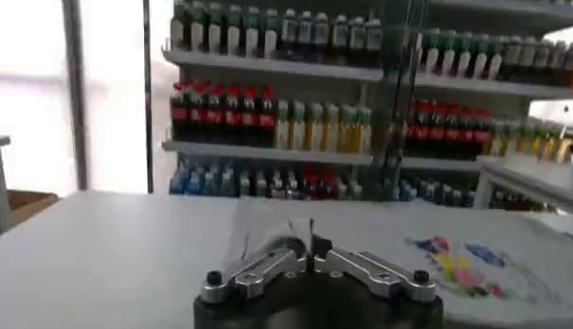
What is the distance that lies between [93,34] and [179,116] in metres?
0.966

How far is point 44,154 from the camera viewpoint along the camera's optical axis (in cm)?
192.1

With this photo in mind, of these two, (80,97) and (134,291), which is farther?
(80,97)

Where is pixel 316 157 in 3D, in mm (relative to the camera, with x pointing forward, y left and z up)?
(1329, -129, 30)

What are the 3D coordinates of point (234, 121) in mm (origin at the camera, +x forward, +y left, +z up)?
(1294, 214, 178)

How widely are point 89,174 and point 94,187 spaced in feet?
0.293

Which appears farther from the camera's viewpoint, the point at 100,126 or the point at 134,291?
the point at 100,126

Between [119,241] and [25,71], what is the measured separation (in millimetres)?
1996

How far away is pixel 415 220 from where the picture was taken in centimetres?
54.2

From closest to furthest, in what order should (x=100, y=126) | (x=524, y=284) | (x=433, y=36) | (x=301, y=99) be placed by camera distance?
(x=524, y=284), (x=433, y=36), (x=301, y=99), (x=100, y=126)

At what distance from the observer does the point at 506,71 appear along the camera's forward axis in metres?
1.398

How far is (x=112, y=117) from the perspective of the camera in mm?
1879

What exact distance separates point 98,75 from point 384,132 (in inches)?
64.11

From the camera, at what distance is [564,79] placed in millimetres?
1422

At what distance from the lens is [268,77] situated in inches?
62.43

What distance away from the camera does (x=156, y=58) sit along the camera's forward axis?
65.59 inches

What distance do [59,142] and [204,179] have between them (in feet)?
3.821

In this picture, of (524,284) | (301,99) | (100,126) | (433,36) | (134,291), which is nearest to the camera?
(134,291)

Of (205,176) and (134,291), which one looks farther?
(205,176)

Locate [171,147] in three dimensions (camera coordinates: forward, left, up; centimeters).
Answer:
(128.0, 46.8, 7.2)

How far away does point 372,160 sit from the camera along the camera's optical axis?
4.450ft

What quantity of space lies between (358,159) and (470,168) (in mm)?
519

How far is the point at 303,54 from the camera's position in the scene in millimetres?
1319
